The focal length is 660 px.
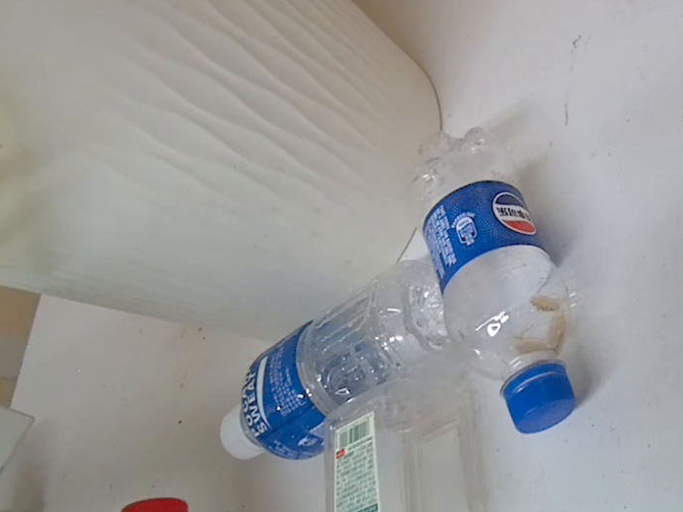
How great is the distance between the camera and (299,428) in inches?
15.18

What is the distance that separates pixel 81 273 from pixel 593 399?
251 mm

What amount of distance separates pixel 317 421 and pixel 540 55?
24.4cm

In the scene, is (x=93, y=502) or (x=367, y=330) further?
(x=93, y=502)

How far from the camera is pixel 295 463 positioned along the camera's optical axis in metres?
0.46

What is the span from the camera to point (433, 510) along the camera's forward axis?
35.2 centimetres

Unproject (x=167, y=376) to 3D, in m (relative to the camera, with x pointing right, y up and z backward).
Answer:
(-0.128, -0.091, -0.626)

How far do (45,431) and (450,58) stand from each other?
525 mm

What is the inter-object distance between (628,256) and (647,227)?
0.054 feet

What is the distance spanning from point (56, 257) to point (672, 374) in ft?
0.93

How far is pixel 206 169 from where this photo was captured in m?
0.36

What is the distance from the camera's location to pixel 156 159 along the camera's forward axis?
0.35 m

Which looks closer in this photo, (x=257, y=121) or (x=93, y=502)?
(x=257, y=121)

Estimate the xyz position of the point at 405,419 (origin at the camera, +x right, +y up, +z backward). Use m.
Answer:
(0.035, -0.076, -0.342)

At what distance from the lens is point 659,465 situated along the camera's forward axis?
26.3 cm

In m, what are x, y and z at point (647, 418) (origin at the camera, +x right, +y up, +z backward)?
(0.135, -0.069, -0.274)

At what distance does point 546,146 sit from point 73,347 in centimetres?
57.2

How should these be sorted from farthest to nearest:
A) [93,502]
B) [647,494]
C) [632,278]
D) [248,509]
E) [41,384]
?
1. [41,384]
2. [93,502]
3. [248,509]
4. [632,278]
5. [647,494]

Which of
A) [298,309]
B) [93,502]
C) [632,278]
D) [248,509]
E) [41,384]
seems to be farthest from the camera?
[41,384]

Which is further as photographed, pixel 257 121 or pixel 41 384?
pixel 41 384

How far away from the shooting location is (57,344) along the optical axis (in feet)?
2.71

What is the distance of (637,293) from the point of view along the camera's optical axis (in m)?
0.30

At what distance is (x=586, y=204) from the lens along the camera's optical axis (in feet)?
1.11
